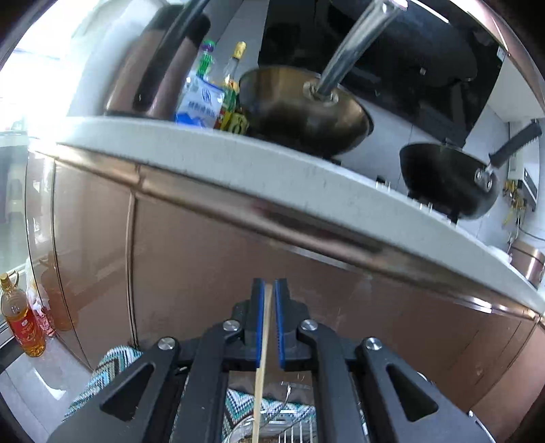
1. Between the spot at pixel (138,276) and the spot at pixel (408,113), what's closest to the camera?
A: the spot at pixel (408,113)
B: the spot at pixel (138,276)
B: the spot at pixel (138,276)
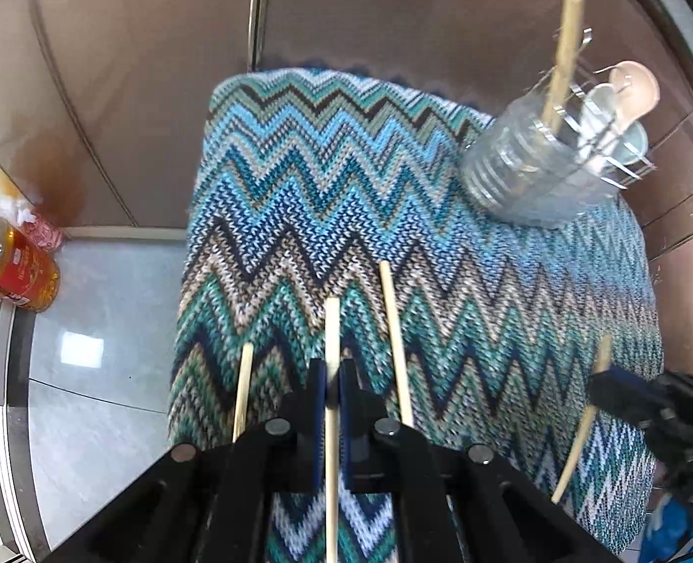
2. Between the spot at pixel (365,90) and the zigzag cloth located at (337,192), what's closest to the camera?
A: the spot at pixel (365,90)
B: the zigzag cloth located at (337,192)
B: the zigzag cloth located at (337,192)
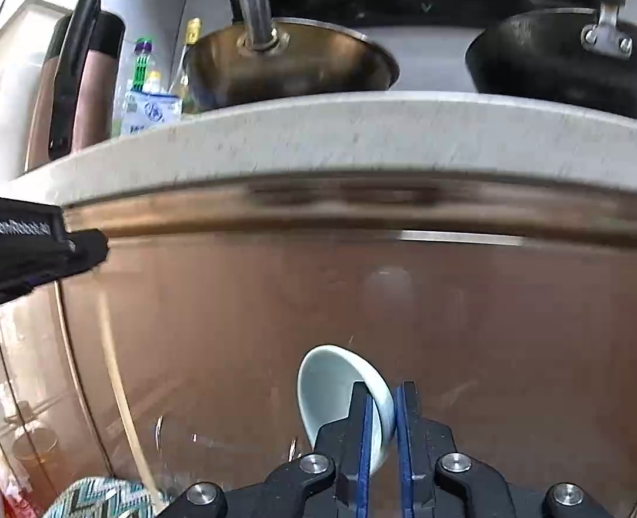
3. Between the spot at pixel (270,365) and the spot at pixel (594,348), what's closest to the camera?
A: the spot at pixel (594,348)
B: the spot at pixel (270,365)
A: the spot at pixel (594,348)
